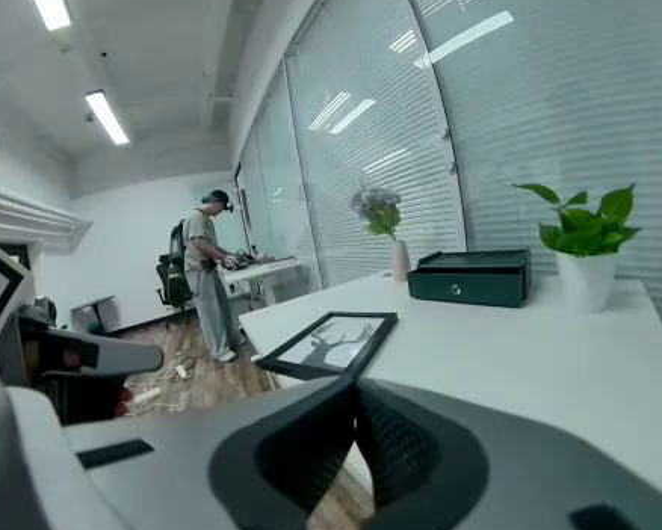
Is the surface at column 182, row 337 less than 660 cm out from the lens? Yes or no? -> yes
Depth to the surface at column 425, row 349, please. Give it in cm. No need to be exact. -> 29 cm
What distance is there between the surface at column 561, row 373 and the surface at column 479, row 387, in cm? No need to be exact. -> 9 cm
